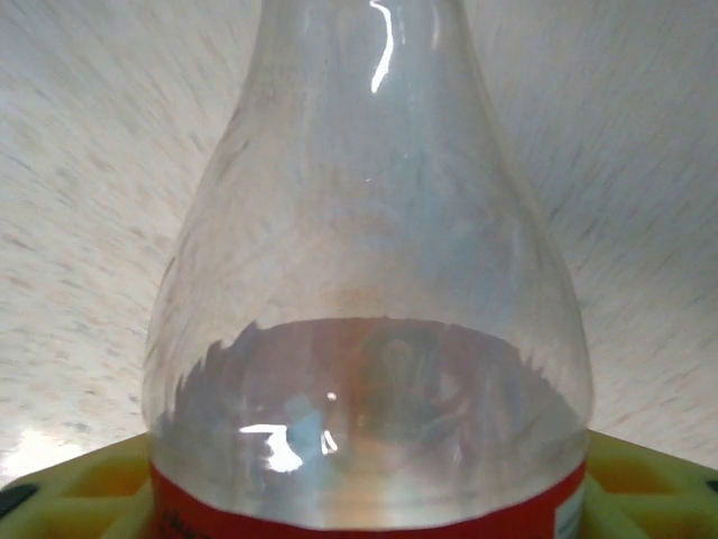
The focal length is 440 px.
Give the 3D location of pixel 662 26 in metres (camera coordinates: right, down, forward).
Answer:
(0.157, -0.128, 0.226)

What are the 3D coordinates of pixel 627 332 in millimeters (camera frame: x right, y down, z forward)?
(132, 29, 216)

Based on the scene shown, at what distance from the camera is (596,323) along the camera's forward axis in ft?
0.707

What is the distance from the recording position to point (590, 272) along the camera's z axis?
0.711 ft

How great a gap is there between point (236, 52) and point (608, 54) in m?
0.189

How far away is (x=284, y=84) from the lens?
215 millimetres

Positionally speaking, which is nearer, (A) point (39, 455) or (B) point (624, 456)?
(B) point (624, 456)

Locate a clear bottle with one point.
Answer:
[371,282]

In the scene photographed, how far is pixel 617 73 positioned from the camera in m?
0.223

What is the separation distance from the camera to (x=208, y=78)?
21.2cm

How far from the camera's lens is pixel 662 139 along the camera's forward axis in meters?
0.222

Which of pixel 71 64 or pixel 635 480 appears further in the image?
pixel 71 64

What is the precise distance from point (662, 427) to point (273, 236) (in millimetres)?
213

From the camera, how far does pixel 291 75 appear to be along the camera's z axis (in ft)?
0.707

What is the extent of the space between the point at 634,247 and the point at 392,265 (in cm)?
12.2

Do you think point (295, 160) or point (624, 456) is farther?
point (295, 160)

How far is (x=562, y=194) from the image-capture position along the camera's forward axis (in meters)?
0.218

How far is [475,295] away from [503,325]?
0.064 ft
